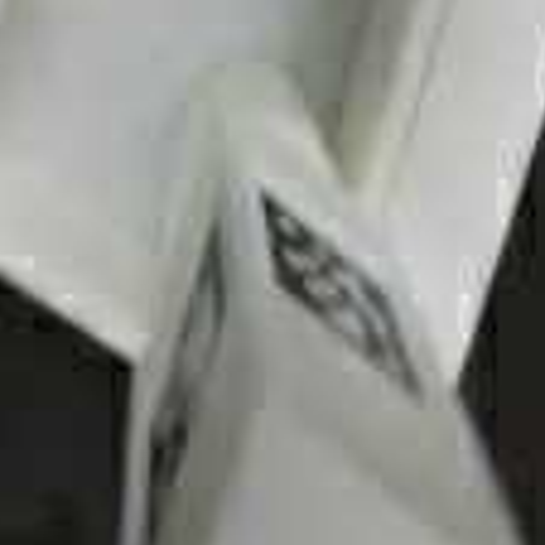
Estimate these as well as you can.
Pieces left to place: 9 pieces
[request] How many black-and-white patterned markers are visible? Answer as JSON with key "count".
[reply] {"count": 2}
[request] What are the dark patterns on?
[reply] They are on two angled faces of a white piece.
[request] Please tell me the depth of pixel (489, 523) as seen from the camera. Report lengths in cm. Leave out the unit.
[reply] 8.0
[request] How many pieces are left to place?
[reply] There are 9 pieces left to place.
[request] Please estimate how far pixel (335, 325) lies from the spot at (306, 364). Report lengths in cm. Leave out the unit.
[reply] 1.2
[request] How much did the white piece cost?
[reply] Can't tell from the photo.
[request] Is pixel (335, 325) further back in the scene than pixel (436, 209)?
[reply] nope
